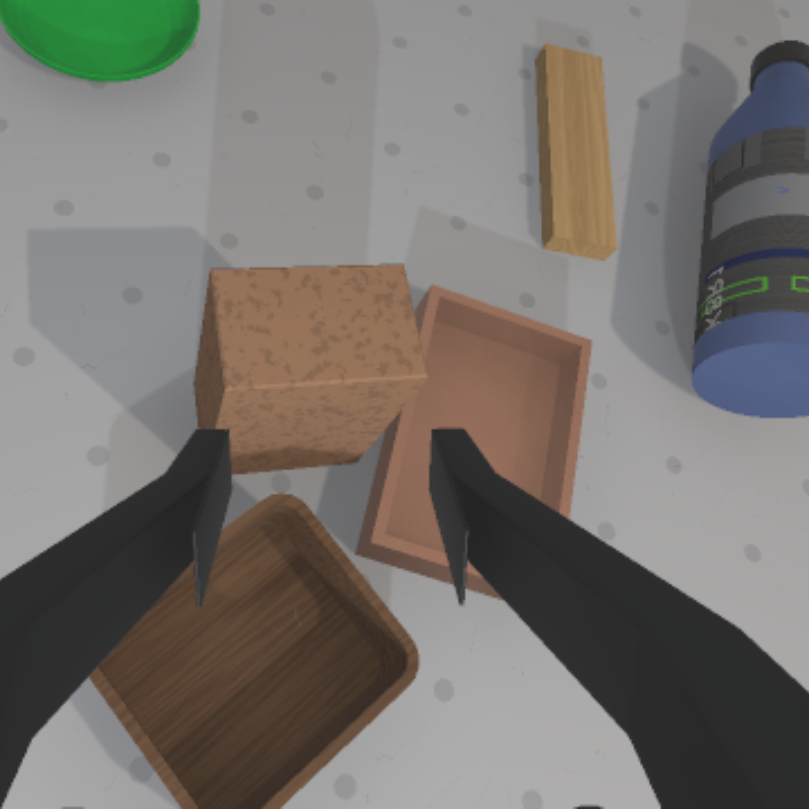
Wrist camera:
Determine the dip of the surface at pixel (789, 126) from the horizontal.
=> 32 degrees
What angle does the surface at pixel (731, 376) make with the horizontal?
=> 90 degrees
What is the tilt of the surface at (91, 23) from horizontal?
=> 0 degrees
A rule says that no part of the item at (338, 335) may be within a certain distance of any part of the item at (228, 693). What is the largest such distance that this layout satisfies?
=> 1.8cm
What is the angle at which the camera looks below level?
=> 62 degrees
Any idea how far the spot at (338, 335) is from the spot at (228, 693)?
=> 13.0cm
